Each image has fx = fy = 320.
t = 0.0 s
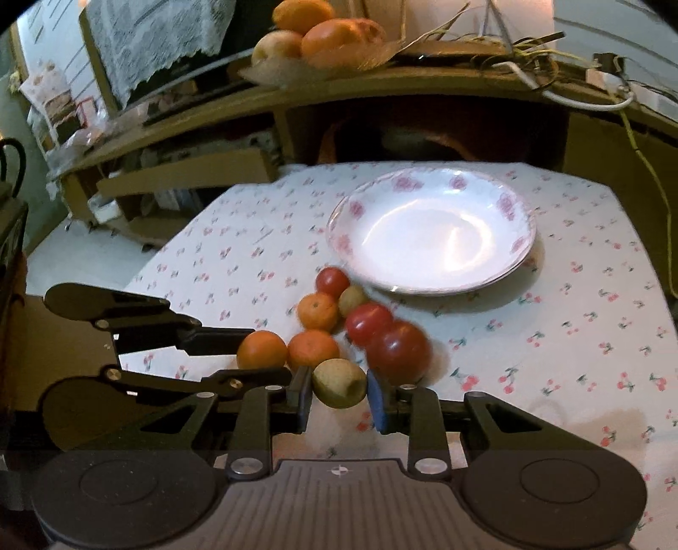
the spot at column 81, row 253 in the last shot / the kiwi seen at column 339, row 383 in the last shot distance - 164 cm
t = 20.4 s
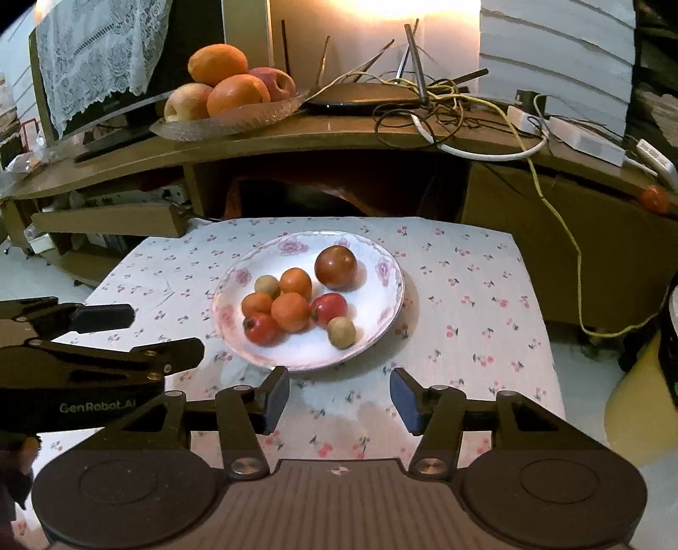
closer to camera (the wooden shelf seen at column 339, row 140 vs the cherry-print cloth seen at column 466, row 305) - the cherry-print cloth
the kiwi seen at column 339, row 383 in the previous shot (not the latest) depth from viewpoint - 13 cm
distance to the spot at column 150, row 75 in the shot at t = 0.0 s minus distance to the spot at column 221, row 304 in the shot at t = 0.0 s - 30 cm
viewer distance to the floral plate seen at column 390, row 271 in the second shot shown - 29 cm
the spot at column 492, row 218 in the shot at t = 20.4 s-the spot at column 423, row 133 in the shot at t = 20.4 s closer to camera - the spot at column 423, row 133 in the shot at t = 20.4 s
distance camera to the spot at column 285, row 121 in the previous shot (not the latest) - 40 cm
